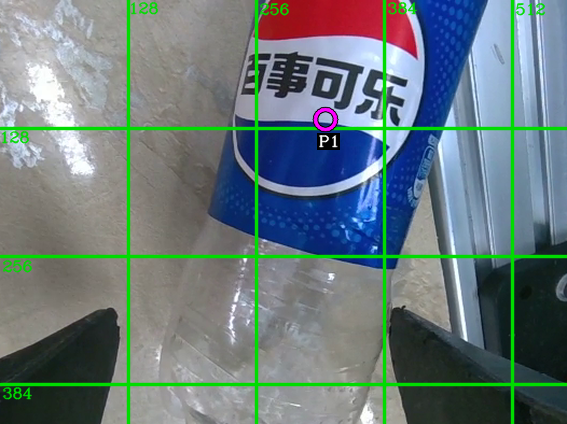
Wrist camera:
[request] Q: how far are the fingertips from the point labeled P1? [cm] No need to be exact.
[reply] 8 cm
